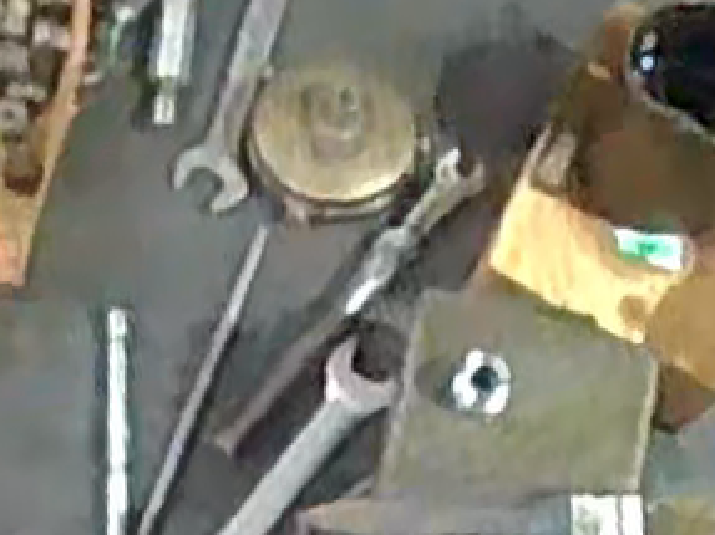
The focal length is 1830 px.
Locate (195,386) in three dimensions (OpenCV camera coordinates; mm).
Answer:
(-72, 53, 822)

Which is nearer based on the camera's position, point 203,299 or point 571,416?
point 571,416

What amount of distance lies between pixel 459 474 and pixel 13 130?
11.17 inches

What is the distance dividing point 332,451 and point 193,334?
8.3 centimetres

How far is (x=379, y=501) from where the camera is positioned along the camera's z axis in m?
0.697

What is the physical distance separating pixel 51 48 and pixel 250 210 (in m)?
0.122

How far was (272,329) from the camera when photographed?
32.90 inches

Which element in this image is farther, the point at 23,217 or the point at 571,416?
the point at 23,217

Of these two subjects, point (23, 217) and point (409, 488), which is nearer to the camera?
point (409, 488)

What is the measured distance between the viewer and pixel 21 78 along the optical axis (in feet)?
2.813

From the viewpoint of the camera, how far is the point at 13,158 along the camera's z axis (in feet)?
2.736

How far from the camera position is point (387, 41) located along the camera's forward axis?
90.5 centimetres

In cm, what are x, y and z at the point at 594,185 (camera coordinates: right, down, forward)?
(11.5, -4.0, 89.2)

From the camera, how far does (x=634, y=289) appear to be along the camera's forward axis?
875 millimetres

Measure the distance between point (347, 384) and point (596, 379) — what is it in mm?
145

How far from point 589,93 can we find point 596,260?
0.274ft

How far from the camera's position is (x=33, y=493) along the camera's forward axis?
2.655ft

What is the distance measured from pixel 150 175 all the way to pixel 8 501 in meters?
0.164

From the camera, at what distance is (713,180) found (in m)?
0.878

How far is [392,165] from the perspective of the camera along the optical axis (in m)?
0.864

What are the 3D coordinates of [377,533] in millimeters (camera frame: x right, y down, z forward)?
(7, 100, 696)
